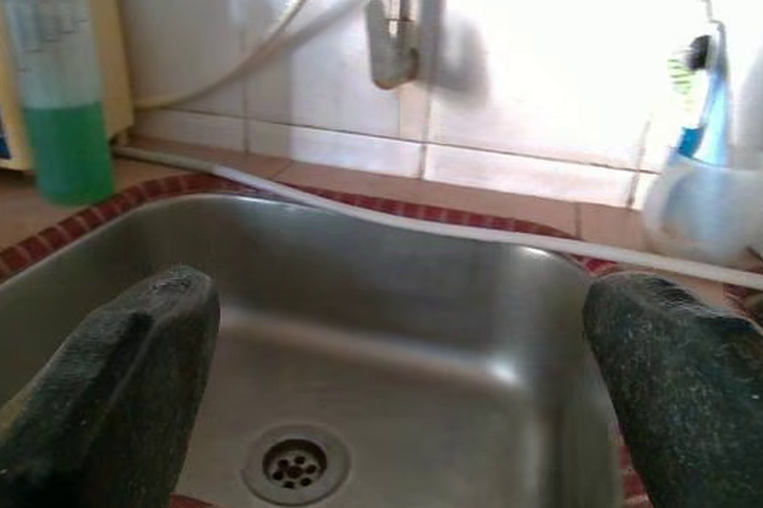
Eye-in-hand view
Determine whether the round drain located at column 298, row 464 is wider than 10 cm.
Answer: No
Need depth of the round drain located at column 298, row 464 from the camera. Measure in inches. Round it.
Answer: 18 in
